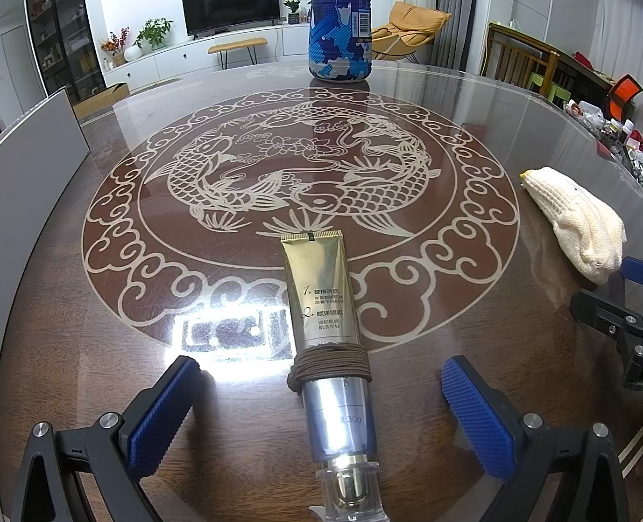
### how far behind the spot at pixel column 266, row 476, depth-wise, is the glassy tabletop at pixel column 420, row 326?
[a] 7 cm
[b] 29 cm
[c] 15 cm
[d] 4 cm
d

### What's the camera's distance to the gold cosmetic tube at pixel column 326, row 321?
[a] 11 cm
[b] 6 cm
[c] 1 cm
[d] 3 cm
a

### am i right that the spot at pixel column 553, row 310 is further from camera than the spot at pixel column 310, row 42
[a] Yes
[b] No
b

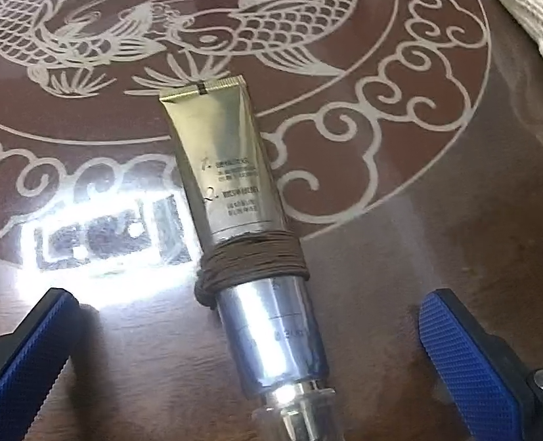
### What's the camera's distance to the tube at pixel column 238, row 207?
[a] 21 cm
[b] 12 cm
b

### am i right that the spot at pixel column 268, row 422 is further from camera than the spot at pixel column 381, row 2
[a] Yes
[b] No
b

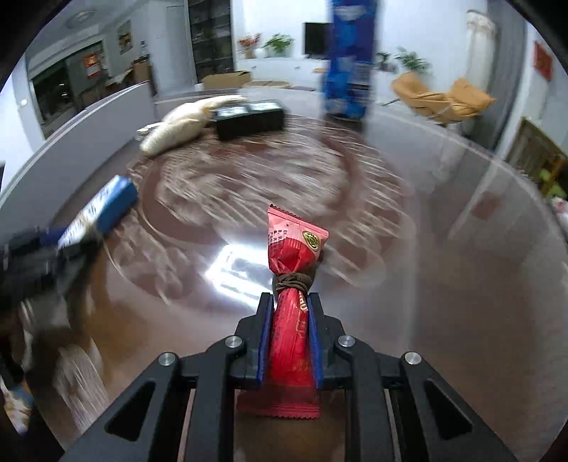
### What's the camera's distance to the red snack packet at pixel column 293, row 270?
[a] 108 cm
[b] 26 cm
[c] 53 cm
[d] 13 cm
d

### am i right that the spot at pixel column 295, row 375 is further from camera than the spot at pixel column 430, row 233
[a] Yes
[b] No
b

